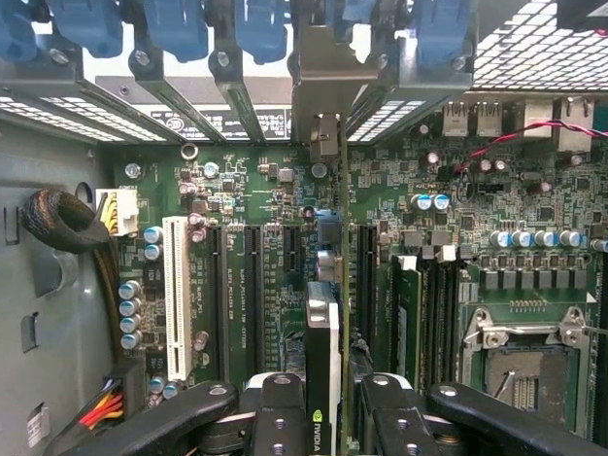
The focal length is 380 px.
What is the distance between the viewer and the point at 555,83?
0.16 m

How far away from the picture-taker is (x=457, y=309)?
0.701 ft

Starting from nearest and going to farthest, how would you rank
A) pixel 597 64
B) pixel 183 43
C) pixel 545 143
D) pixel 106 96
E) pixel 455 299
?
pixel 183 43
pixel 106 96
pixel 597 64
pixel 545 143
pixel 455 299

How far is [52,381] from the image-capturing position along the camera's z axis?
0.16 metres

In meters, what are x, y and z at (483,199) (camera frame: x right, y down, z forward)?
(0.100, -0.016, 0.212)

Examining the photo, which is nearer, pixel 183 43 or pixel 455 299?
pixel 183 43

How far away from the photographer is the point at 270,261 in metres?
0.21

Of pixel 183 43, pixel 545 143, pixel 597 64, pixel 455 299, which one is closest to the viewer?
pixel 183 43

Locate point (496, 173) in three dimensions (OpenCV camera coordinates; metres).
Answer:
(0.107, -0.030, 0.210)

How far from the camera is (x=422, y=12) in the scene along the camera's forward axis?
0.09 metres

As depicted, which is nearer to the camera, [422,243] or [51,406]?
[51,406]

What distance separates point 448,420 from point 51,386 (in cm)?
16.1

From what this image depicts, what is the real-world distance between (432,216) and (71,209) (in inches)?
6.97

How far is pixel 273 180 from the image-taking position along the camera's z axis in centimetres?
20.8

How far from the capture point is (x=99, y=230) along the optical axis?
0.541 ft

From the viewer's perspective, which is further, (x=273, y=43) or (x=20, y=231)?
(x=20, y=231)

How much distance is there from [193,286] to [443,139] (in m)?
0.16

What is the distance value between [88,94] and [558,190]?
231 mm

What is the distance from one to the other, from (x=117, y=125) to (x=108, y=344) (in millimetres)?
121

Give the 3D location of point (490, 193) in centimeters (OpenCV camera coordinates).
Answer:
(10.4, -1.9, 21.2)

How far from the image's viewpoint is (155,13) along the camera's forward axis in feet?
0.27

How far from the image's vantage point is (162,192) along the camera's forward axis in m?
0.21

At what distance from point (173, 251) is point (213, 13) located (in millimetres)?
132
